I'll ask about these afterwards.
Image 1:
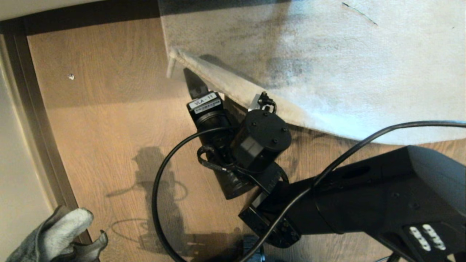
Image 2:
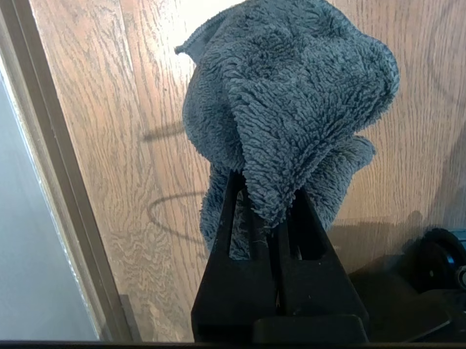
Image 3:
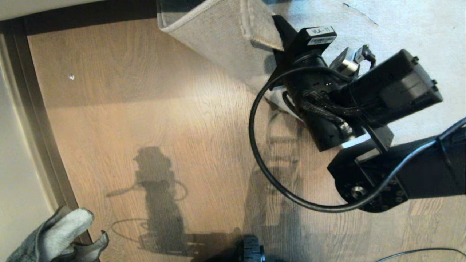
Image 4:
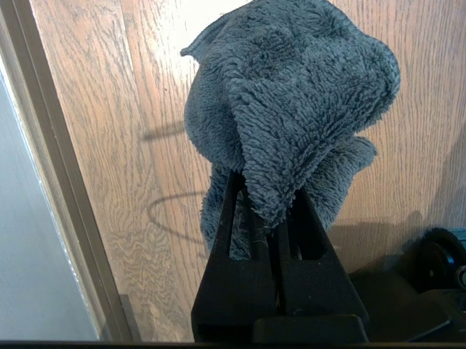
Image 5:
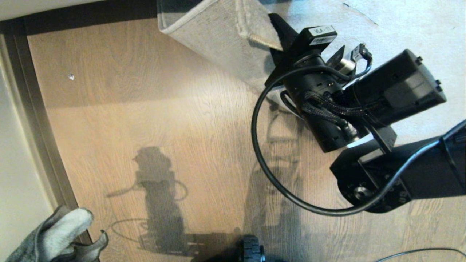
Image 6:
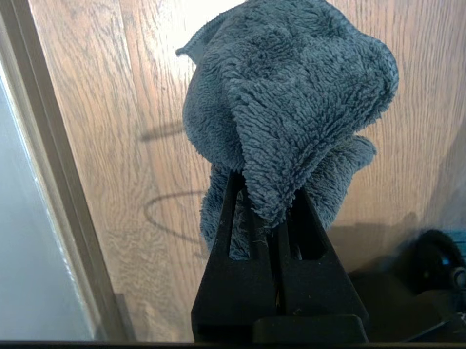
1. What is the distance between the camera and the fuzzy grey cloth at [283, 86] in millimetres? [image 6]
98
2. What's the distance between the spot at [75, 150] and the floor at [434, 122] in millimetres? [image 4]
547
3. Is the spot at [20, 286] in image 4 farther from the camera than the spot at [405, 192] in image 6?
no
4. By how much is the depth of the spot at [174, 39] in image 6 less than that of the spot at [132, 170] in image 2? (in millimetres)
76
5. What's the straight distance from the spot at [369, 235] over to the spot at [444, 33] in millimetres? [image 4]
324
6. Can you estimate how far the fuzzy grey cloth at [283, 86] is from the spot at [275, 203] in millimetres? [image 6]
36
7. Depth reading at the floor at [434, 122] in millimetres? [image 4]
466
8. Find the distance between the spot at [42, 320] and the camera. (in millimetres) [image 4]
431
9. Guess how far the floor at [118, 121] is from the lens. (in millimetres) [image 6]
474
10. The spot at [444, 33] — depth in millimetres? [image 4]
418
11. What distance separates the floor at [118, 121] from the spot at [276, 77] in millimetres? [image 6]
420
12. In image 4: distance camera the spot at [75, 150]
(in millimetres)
493
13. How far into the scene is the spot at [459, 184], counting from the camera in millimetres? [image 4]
502
